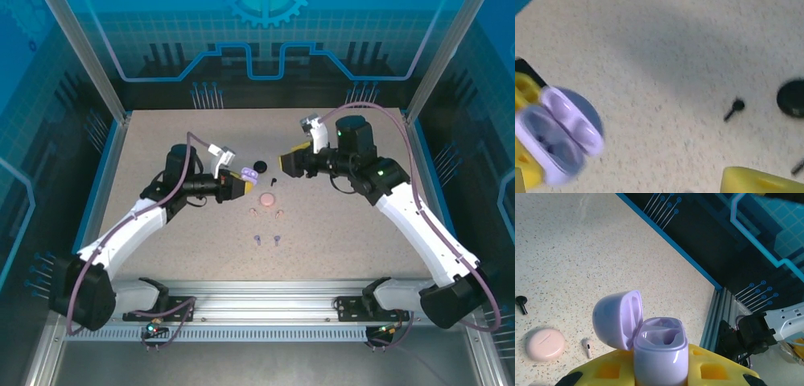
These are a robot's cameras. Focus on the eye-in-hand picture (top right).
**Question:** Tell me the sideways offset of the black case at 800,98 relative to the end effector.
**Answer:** right 20.5 cm

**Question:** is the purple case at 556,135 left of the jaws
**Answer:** yep

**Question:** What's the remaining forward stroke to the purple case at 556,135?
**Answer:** about 9.3 cm

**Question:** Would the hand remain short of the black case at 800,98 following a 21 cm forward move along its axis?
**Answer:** yep

